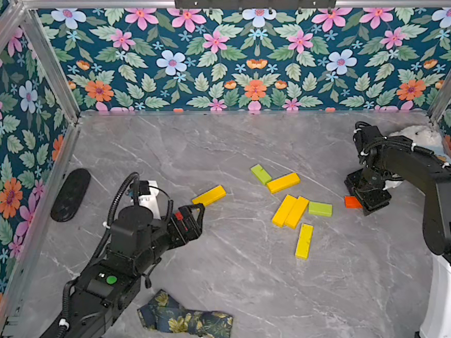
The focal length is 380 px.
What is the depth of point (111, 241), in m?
0.605
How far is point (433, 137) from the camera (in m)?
1.026
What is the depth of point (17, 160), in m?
0.984
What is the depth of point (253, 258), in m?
0.922
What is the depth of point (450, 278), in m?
0.589
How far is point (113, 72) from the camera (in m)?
1.142
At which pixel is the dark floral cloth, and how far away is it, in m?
(163, 312), 0.807 m
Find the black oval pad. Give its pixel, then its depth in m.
(74, 183), 1.019 m
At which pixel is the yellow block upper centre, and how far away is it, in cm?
(290, 180), 105.6 cm
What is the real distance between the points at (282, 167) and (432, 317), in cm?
53.9
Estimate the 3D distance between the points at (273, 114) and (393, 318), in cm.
66.5
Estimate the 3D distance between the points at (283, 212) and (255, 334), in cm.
30.1
